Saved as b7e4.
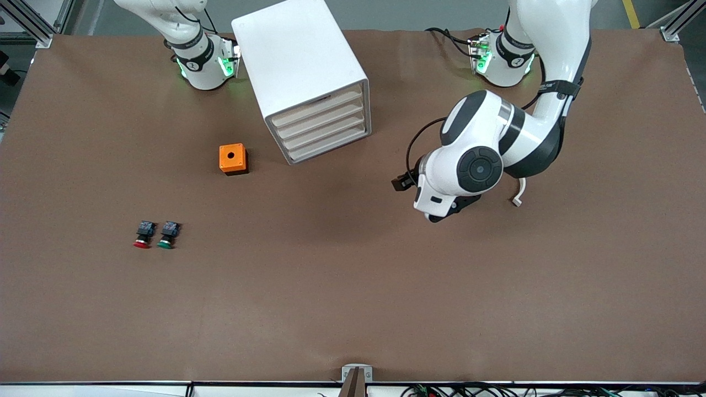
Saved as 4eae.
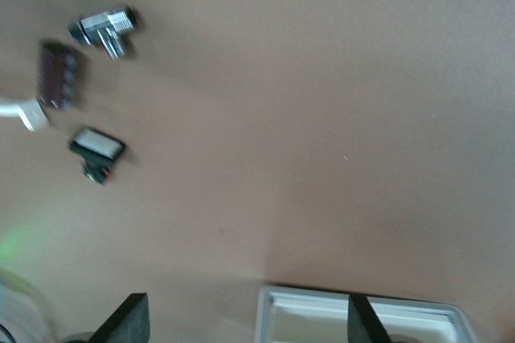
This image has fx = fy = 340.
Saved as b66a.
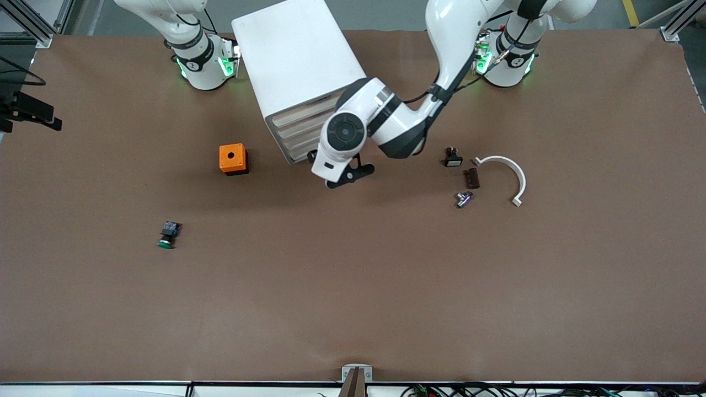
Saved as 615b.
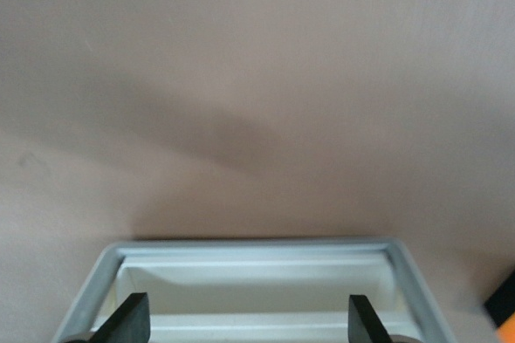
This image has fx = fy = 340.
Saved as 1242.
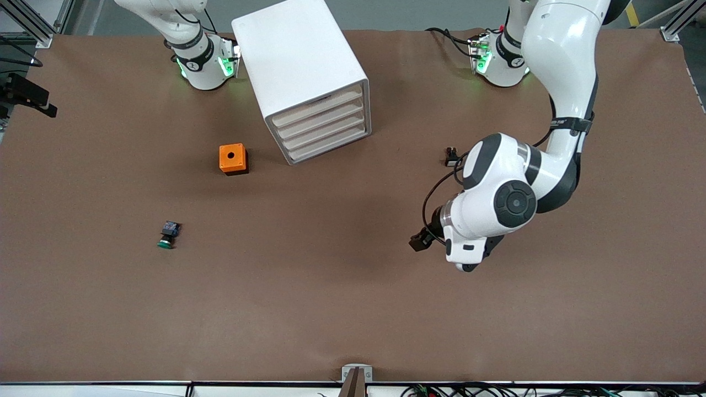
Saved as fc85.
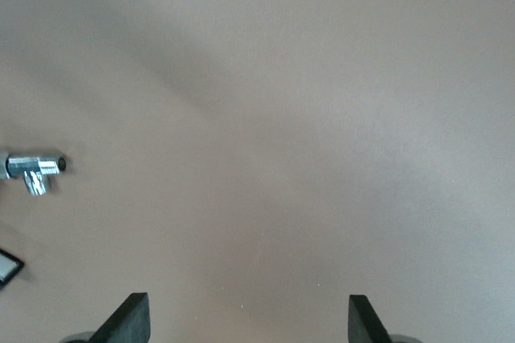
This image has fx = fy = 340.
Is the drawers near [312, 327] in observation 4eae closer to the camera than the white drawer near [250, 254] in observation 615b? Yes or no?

No

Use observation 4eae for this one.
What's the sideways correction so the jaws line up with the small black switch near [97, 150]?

Left by 17.7 centimeters

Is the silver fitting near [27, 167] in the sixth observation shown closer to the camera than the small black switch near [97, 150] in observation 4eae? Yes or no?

Yes

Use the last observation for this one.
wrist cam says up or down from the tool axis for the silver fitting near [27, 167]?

Up

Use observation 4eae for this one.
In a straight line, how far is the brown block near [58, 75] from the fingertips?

30.5 centimeters

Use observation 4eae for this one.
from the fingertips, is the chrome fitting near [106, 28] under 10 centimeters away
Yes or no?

No

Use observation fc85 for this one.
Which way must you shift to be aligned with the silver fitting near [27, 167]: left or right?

Left

